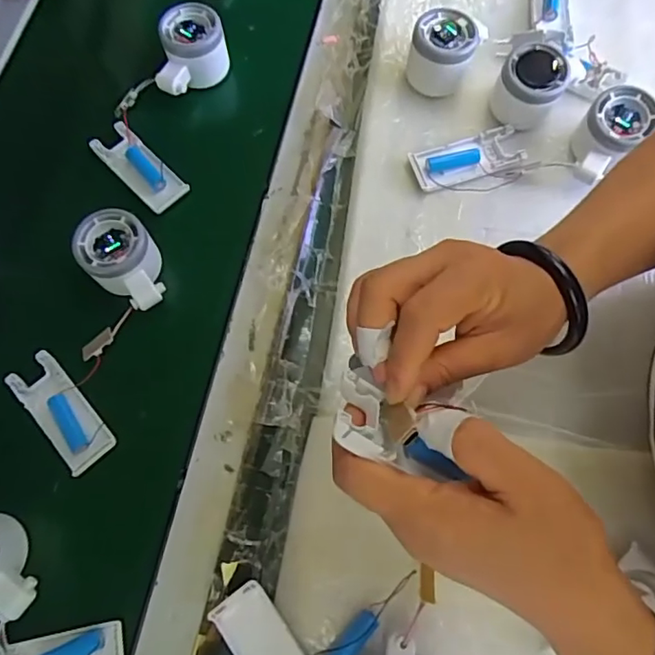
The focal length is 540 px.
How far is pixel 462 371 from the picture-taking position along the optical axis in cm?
26.6

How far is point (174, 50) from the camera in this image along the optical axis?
1.673 feet

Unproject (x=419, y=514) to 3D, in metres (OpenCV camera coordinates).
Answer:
(0.038, 0.077, 0.224)

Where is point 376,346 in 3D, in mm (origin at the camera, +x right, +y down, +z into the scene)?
(23, 9, 258)

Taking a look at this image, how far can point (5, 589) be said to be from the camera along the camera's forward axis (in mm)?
374

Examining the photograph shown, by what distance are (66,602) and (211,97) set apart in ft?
1.616

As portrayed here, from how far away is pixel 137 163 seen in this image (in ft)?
1.687

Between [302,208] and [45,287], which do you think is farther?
[45,287]

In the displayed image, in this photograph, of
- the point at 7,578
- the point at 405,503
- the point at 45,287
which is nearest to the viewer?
the point at 405,503

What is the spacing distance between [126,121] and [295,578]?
0.446 metres

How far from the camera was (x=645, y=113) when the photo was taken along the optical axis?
18.26 inches

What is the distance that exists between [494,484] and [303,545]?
22.2 cm

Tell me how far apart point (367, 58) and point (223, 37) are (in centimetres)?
14.4

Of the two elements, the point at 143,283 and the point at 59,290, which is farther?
the point at 59,290

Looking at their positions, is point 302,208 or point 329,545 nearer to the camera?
point 329,545

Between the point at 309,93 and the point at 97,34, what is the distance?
0.321 metres

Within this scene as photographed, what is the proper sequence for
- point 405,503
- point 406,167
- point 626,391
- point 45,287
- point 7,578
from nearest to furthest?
1. point 405,503
2. point 7,578
3. point 626,391
4. point 406,167
5. point 45,287

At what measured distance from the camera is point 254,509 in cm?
41.6

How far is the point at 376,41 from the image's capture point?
0.538 m

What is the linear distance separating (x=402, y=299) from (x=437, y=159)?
0.282 meters

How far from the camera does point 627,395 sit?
1.428ft

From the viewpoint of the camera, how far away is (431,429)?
0.239 m

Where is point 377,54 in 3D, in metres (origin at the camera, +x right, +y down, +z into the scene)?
(0.049, -0.270, 0.536)
